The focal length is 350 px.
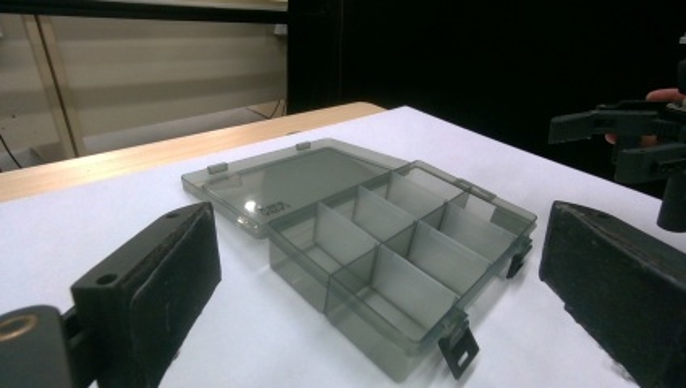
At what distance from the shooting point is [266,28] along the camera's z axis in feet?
5.675

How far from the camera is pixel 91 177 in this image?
1.219 feet

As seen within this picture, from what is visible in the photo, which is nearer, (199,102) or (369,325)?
(369,325)

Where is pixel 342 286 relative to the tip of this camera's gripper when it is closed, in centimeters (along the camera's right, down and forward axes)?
(-1.0, 4.6, 9.2)

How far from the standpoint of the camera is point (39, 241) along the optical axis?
256 millimetres

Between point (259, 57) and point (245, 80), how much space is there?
136 millimetres

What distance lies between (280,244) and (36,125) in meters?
1.382

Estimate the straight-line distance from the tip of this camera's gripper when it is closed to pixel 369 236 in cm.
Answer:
13.8

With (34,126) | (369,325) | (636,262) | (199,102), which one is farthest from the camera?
(199,102)

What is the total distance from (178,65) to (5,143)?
64.6 centimetres

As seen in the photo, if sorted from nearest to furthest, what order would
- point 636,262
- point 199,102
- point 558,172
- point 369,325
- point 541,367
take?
point 636,262 < point 369,325 < point 541,367 < point 558,172 < point 199,102

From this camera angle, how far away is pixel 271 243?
25.6cm

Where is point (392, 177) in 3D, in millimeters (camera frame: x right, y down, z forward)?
(48, -17, 342)

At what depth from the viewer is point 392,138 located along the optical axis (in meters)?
0.526

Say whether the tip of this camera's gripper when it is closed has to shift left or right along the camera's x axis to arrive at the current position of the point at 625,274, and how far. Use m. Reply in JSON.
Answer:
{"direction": "right", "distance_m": 0.046}

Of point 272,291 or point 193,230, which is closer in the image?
point 193,230

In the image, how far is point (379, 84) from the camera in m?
1.376

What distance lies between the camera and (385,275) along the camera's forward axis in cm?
24.4

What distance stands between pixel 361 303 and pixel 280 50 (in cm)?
188.8

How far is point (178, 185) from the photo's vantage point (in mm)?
343

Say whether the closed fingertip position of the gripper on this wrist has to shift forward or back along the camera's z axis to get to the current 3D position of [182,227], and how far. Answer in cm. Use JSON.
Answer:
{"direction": "back", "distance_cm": 4.0}

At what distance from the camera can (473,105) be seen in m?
1.087

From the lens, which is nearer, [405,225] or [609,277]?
[609,277]

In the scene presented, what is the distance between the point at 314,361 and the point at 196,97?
5.333 feet

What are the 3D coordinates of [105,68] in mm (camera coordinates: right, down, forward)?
(-862, -459, 1266)

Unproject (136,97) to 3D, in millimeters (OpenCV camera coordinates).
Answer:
(-825, -388, 1394)

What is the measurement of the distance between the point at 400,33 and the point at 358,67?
25.3 centimetres
